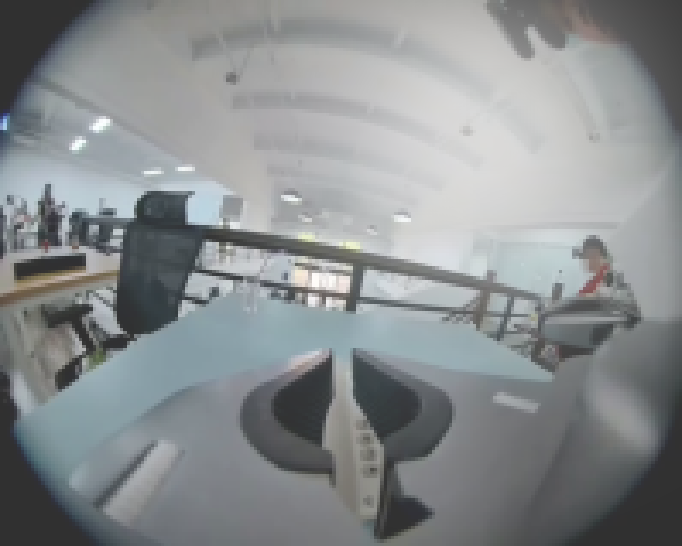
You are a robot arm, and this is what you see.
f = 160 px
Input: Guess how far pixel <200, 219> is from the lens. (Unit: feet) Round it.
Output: It's about 12 ft away.
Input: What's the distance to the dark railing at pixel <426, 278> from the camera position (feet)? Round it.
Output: I'd estimate 3 ft.
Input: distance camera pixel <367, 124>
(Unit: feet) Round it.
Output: Estimated at 8 ft.
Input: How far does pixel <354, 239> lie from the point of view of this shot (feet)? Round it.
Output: Its depth is about 21 ft.
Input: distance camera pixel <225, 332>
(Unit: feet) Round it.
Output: I'd say 1 ft.
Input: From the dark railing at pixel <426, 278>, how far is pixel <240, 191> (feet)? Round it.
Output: approx 16 ft
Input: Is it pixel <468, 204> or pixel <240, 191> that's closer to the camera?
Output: Pixel <468, 204> is nearer the lens.
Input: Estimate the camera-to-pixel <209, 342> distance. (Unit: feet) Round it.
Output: 1 ft from the camera.
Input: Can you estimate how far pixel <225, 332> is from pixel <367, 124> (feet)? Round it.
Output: Around 12 ft.
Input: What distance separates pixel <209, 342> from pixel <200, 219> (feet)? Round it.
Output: It comes to 18 ft.
